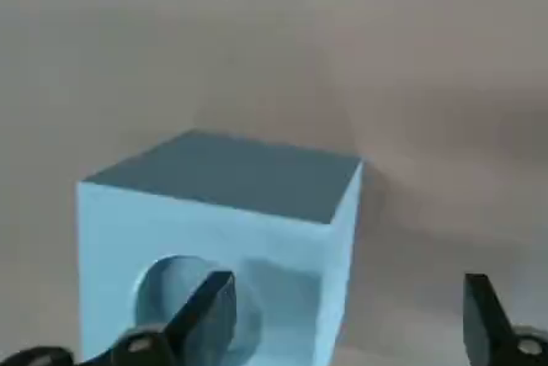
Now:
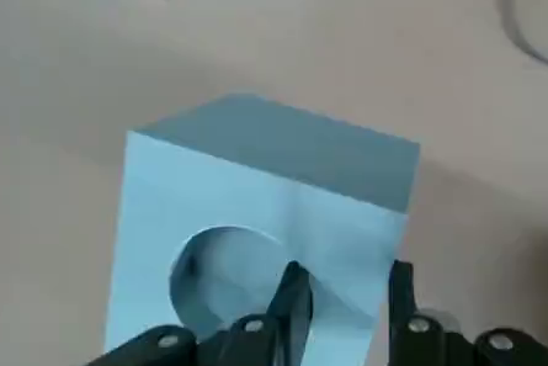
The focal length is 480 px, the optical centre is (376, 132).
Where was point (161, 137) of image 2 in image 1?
moved
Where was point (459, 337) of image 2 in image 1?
on the gripper
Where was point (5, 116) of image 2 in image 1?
[129, 98]
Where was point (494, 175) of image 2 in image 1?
out of view
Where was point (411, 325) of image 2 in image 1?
on the gripper
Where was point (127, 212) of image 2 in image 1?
moved
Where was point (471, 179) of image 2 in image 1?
out of view
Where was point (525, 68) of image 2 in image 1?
out of view
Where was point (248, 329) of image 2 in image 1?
on the gripper
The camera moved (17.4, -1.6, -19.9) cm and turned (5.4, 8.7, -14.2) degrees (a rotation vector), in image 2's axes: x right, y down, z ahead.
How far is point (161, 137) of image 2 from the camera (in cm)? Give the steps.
In image 1: it moved, so can't triangulate
Depth ~ 14.9 cm
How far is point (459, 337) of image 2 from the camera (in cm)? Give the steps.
In image 1: it moves with the camera, so can't triangulate
Depth ~ 11.4 cm
